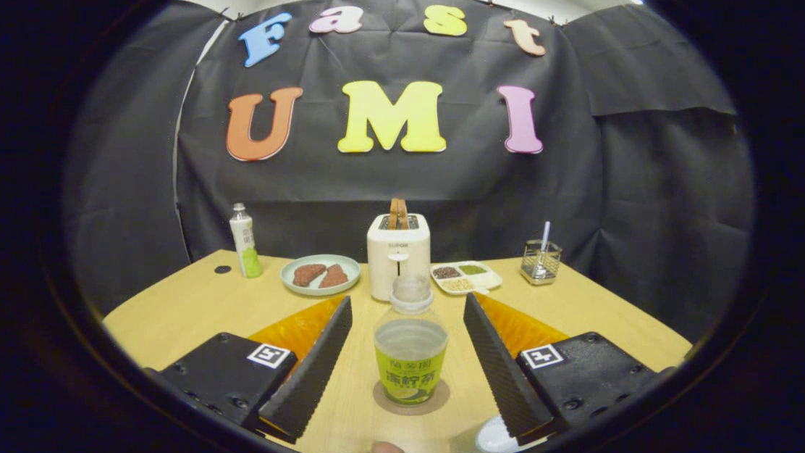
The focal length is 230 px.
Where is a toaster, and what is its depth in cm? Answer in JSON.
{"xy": [397, 246], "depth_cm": 42.8}
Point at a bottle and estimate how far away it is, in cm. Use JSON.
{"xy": [242, 224], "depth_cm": 45.5}
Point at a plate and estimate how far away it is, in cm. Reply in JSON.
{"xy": [323, 258], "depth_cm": 59.3}
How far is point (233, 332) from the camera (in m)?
0.242
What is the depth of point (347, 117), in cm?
67.5
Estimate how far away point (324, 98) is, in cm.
66.3
